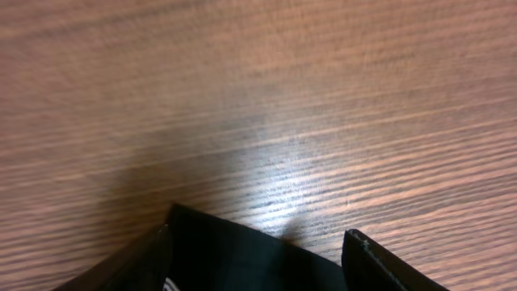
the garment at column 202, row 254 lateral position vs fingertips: Left by 2.7 centimetres
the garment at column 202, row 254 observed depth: 12.6 centimetres
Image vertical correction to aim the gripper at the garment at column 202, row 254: Down
